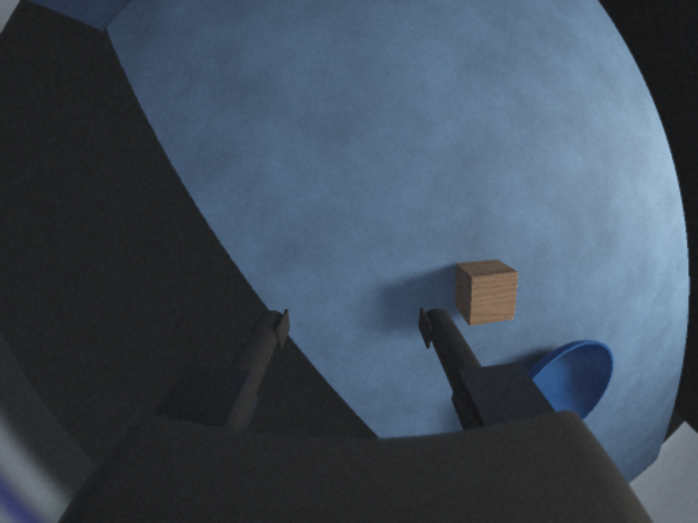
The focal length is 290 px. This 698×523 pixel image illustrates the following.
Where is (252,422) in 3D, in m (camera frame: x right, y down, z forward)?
(-0.577, 0.970, 1.504)

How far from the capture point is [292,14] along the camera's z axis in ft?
0.629

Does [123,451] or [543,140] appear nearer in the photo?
[123,451]

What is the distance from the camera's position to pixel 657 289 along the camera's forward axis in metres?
0.236

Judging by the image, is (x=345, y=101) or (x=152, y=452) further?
(x=345, y=101)

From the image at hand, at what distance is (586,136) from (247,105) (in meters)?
0.324

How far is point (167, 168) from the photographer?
1.150 meters

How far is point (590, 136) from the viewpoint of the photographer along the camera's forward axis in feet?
0.663

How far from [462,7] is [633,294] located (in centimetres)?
37.7

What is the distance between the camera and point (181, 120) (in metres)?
0.220

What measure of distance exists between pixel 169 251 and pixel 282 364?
80.0cm

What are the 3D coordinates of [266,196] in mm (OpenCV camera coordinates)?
(-70, -55, 236)

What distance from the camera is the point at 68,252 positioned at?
130.0 cm

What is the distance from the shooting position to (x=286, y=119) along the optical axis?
0.718 ft

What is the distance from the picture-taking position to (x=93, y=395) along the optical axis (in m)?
1.634

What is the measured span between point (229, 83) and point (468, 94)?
0.208 m

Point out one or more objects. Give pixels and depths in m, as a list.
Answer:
- bowl (574,376): 0.266 m
- cube (486,292): 0.205 m
